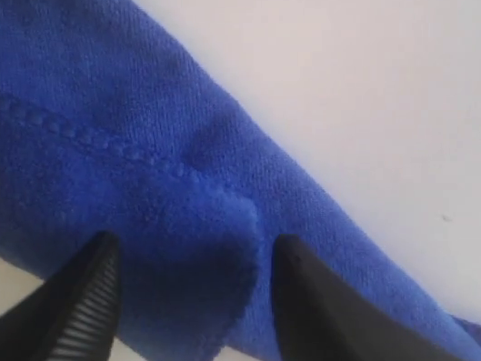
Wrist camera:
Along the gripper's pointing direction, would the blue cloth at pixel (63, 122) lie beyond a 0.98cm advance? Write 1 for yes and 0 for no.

1

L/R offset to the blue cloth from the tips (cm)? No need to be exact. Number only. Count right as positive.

-4

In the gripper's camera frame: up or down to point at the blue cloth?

up

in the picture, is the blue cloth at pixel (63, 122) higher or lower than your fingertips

higher

